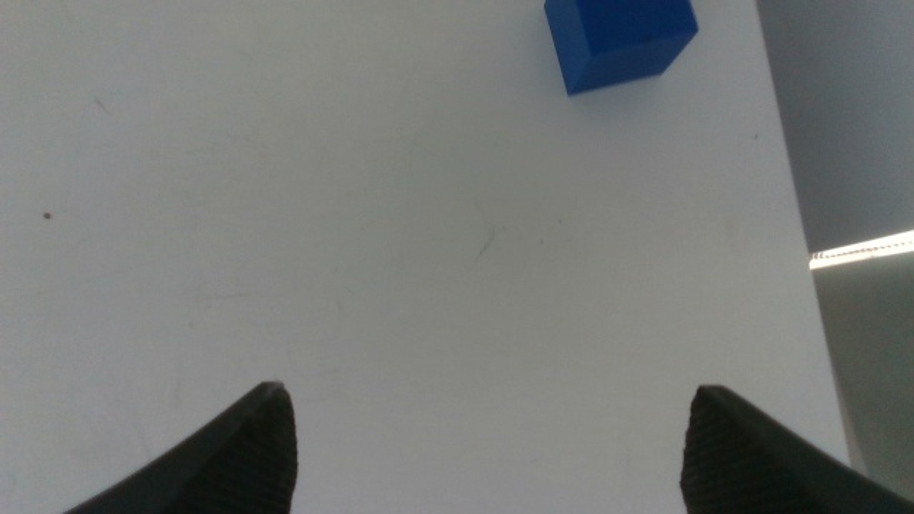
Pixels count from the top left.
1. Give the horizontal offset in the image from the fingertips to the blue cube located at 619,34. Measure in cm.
6.3 cm to the right
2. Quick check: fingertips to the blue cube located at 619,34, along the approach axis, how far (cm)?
19.6 cm
